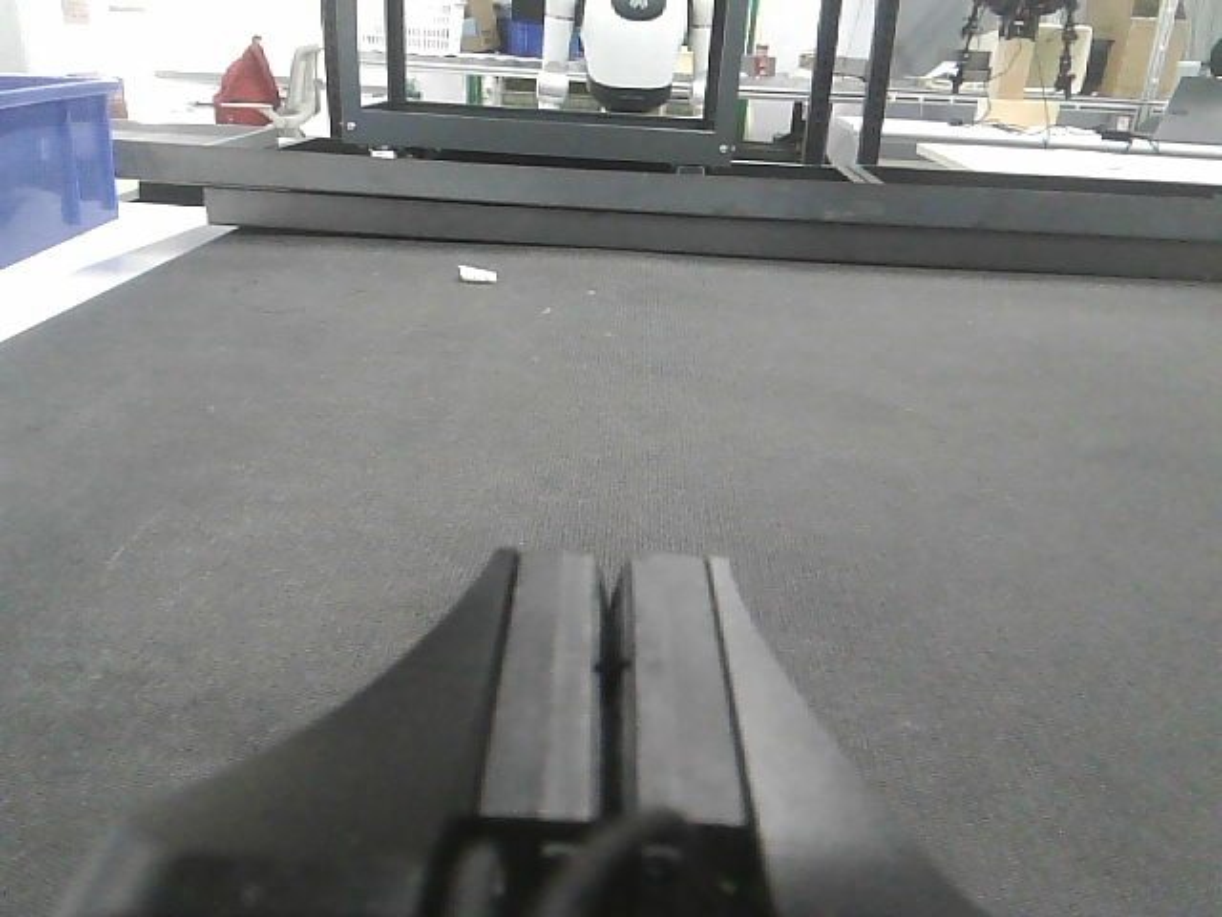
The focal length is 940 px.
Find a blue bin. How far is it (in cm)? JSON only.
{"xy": [54, 161], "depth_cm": 86.0}
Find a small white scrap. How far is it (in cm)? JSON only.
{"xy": [474, 274], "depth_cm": 82.3}
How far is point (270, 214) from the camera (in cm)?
96.1
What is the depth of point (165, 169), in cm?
94.6
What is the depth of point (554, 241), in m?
0.958
